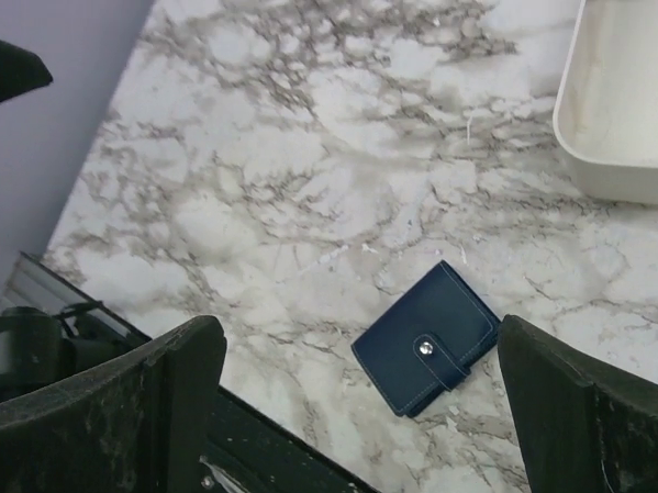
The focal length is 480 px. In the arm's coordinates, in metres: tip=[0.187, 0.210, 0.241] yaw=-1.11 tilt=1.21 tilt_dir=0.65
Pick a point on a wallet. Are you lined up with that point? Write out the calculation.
Wallet: pixel (419, 348)
Where the gripper would land if lowered vertically: (510, 371)
Error right in the picture ≈ -0.061 m
Error up in the picture ≈ 0.018 m
Picture right, in the arm's axes = (cos(yaw), sin(yaw)) = (cos(-1.11), sin(-1.11)) = (0.445, -0.896)
Picture up, in the arm's axes = (-sin(yaw), cos(yaw)) = (0.896, 0.445)
Move = error right × picture right + error up × picture up = -0.061 × (0.445, -0.896) + 0.018 × (0.896, 0.445) = (-0.011, 0.063) m
Goal = tip + move = (0.187, 0.210) + (-0.011, 0.063) = (0.176, 0.273) m
Length of the move = √((-0.011)² + 0.063²) = 0.064 m
Lined up (within 0.02 m)? 0.064 ≥ 0.02, so no
